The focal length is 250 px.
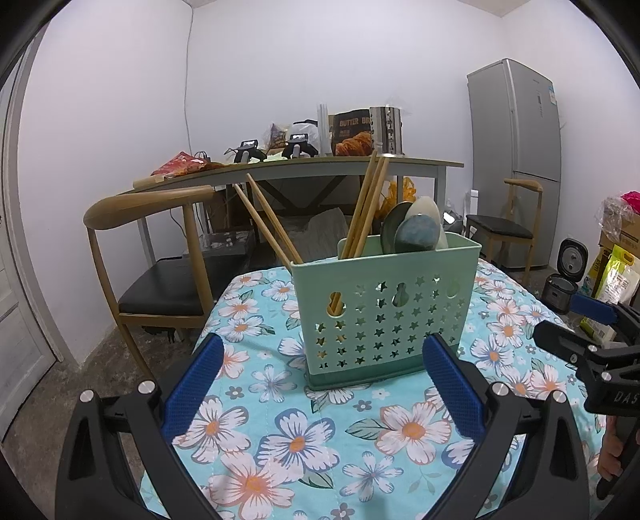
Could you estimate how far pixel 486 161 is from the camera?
1.509m

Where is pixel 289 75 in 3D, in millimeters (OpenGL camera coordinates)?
(-257, 1572, -1535)

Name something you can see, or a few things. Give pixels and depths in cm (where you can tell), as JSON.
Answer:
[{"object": "cluttered long table", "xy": [320, 164], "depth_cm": 65.0}, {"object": "rice cooker", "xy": [565, 280]}, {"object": "wooden chair", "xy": [156, 272], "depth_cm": 73.4}, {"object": "mint-green utensil caddy", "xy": [383, 312], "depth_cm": 21.3}, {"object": "floral tablecloth", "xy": [288, 431], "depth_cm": 18.6}, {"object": "grey fridge", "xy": [516, 159], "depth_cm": 114.6}]

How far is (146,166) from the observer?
4.343 ft

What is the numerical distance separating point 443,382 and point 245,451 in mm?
181

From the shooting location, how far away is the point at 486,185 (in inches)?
62.10

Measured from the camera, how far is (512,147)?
114.5 centimetres

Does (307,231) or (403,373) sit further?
(307,231)

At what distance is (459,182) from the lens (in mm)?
1798

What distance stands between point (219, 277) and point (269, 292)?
33.3 centimetres

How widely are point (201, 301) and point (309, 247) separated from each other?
73.9 cm

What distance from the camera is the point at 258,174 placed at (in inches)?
26.53

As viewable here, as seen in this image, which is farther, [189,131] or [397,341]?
[189,131]

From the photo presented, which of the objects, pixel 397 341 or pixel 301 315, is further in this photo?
pixel 397 341

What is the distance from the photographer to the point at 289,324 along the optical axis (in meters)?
0.339

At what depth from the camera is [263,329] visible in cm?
32.5

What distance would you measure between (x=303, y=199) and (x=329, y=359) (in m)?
1.523

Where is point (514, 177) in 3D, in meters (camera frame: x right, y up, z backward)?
(1.337, 0.636, -1.216)
